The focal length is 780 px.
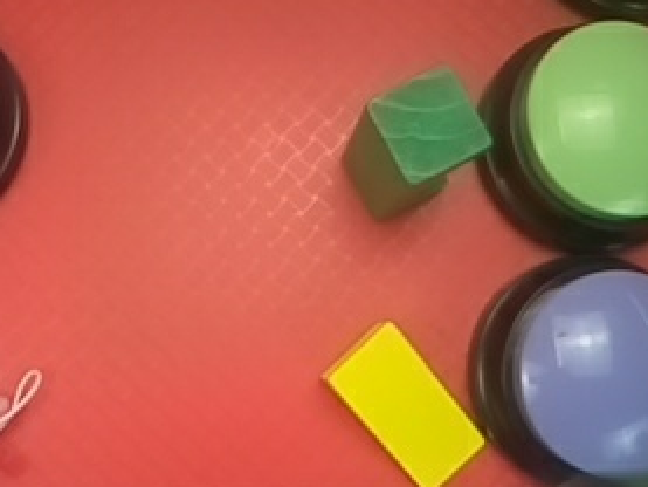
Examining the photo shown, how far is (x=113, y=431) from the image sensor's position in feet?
0.919

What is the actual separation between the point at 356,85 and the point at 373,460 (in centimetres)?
14.7

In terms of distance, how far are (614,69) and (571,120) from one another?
0.98 inches

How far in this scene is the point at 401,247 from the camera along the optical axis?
1.000 ft

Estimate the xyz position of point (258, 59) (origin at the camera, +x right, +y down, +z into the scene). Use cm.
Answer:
(-2.6, -7.3, 31.3)

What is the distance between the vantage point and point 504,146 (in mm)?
292

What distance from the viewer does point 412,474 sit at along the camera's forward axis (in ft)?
0.912

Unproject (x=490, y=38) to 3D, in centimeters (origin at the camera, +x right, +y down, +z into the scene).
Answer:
(6.7, -8.3, 32.4)

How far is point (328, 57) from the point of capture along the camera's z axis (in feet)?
1.037

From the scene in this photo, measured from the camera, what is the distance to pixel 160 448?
0.922 feet

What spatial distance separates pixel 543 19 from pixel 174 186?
16.5cm

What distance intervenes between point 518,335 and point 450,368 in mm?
34

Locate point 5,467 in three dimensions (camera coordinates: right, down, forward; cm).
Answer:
(-11.9, 8.3, 27.3)

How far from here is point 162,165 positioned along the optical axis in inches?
11.84

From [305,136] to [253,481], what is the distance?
0.134 m

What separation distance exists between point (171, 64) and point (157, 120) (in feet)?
0.077

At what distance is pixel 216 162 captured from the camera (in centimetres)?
30.3

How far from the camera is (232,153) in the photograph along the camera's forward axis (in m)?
0.305
